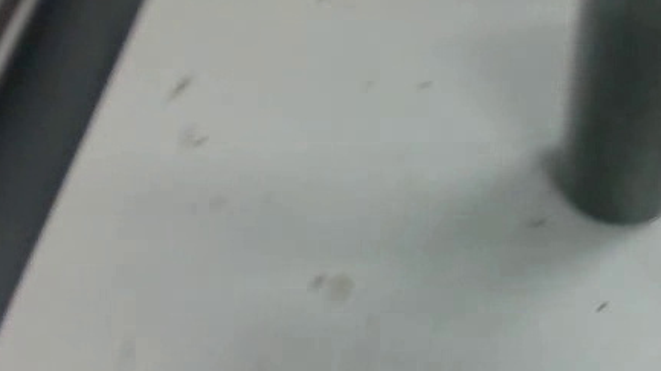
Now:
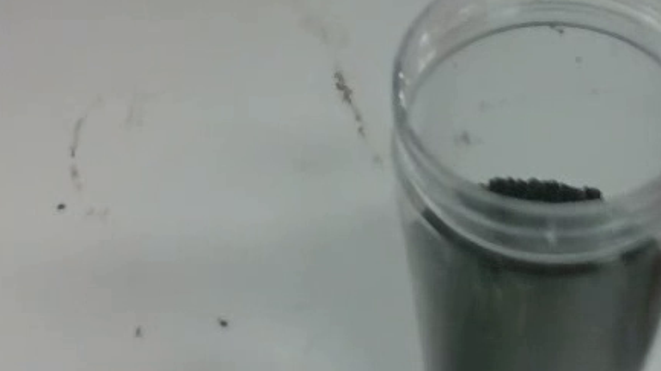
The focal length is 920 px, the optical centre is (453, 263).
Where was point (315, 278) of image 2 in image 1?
[489, 63]
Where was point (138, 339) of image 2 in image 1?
[368, 83]
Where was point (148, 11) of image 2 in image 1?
out of view
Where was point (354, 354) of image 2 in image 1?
[510, 113]
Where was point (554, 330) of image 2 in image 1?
[656, 35]
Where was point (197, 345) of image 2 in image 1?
[406, 93]
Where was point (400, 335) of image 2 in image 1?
[543, 106]
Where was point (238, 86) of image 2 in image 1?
out of view
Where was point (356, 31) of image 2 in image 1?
out of view
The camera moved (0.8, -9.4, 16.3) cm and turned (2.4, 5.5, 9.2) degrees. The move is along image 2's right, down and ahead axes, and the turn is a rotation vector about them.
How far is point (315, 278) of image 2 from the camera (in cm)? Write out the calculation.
Match in image 1: (489, 63)
Lens distortion: small
With the camera's turn undone = (489, 63) rotated by (-2.4, -5.5, -9.2) degrees = (372, 106)
Disparity in y = 106 - 278 = -172 px
Pixels from centre = 106 - 263 = -157 px
Depth = (focal length · move down - pixels from centre · move ahead) / disparity = (920 · (-9.4) - (-157) · 16.3) / (-172) = (-8648 - (-2559.1)) / (-172) = -6088.9 / (-172) = 35.4 cm
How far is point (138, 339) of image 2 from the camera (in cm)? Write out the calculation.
Match in image 1: (368, 83)
Lens distortion: small
With the camera's turn undone = (368, 83) rotated by (-2.4, -5.5, -9.2) degrees = (254, 143)
Disparity in y = 143 - 339 = -196 px
Pixels from centre = 143 - 263 = -120 px
Depth = (focal length · move down - pixels from centre · move ahead) / disparity = (920 · (-9.4) - (-120) · 16.3) / (-196) = (-8648 - (-1956)) / (-196) = -6692 / (-196) = 34.1 cm
